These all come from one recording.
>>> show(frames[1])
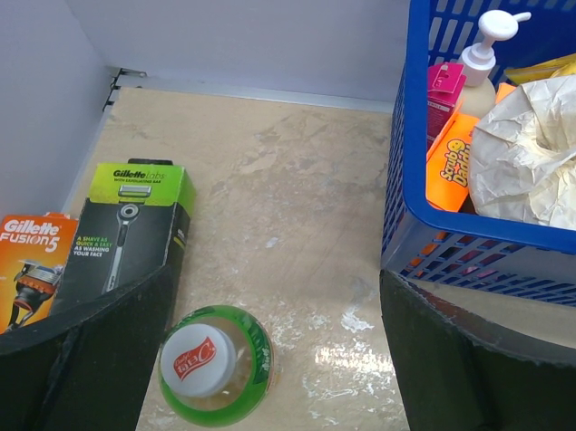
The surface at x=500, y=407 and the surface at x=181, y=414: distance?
0.163 metres
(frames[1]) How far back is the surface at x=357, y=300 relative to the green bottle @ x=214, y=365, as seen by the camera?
0.227 metres
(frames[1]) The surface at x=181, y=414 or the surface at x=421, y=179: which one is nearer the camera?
the surface at x=181, y=414
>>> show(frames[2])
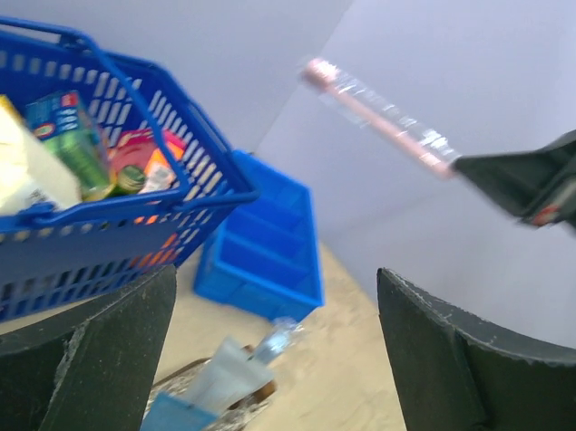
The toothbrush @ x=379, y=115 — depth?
0.347 metres
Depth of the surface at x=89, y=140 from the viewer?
0.422 metres
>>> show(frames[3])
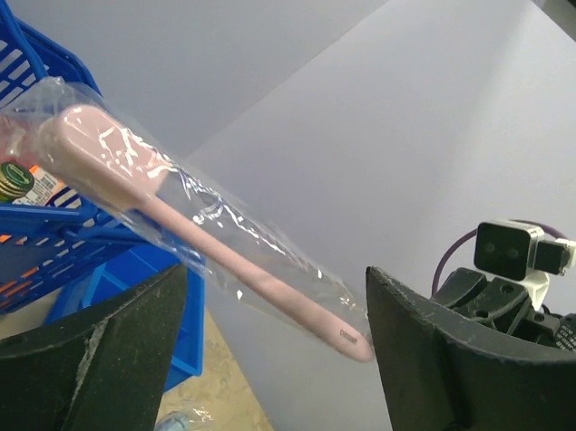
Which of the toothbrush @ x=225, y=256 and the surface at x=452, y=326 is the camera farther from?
the toothbrush @ x=225, y=256
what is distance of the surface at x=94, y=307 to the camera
0.098 metres
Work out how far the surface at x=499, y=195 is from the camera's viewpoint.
0.689 metres
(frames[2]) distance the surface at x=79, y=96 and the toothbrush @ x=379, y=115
0.383 metres
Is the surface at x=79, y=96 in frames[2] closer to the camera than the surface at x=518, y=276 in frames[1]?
no
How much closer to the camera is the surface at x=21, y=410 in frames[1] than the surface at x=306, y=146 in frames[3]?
0.746 metres
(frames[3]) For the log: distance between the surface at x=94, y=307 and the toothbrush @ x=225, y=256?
0.060 metres
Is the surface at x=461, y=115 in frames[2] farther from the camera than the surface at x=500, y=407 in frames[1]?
yes
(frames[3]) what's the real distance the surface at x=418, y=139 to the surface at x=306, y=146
0.245 metres
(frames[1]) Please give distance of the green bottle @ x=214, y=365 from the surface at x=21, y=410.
0.088 metres
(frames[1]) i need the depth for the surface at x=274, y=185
0.433 metres
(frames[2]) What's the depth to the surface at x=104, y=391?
0.092 metres
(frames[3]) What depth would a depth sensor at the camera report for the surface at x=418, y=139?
0.745 metres
